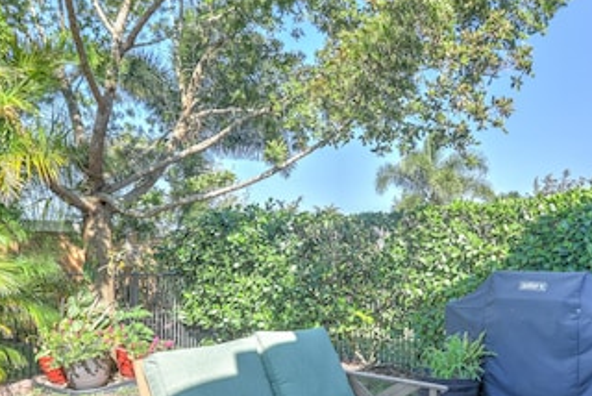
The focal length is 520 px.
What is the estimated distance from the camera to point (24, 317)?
5668 millimetres

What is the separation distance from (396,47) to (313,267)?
285 cm

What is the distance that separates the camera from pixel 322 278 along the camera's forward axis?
6.68 m

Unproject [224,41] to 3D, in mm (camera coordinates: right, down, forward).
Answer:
(-1023, -2219, 7841)

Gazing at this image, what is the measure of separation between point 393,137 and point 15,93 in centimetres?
451

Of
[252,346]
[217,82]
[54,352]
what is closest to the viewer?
[252,346]

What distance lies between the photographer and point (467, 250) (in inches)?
224

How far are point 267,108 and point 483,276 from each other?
4.04 metres

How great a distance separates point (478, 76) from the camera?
731 cm

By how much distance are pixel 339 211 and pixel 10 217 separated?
3.87m

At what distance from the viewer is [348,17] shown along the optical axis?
6961mm

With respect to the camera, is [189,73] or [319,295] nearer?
[319,295]

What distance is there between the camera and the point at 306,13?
759 cm

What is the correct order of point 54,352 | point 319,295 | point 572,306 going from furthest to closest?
point 319,295, point 54,352, point 572,306

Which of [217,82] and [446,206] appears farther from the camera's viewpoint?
[217,82]

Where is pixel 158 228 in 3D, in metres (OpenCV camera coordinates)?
(-2.62, 0.62, 9.88)

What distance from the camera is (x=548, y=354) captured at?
4223 mm

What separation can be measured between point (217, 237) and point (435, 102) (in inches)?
140

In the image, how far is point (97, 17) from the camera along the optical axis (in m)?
7.96

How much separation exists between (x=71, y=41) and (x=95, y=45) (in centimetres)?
76

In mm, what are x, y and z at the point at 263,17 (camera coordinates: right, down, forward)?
(-413, -2304, 7073)

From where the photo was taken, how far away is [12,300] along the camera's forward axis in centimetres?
535

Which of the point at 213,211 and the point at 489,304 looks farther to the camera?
the point at 213,211
